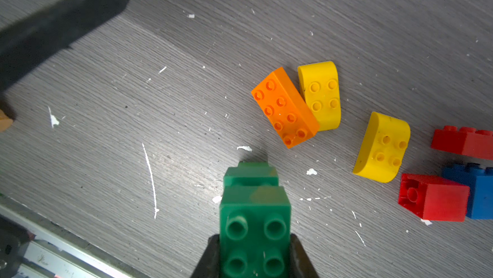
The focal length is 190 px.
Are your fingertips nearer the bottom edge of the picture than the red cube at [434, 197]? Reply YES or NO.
YES

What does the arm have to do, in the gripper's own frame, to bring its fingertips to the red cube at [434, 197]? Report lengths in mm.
160 millimetres right; 36 millimetres down; 68 millimetres forward

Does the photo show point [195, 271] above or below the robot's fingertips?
below

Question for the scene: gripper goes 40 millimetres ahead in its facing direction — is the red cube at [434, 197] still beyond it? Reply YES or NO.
YES

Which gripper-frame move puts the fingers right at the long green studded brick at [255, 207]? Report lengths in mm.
1 millimetre left; 28 millimetres up; 5 millimetres back

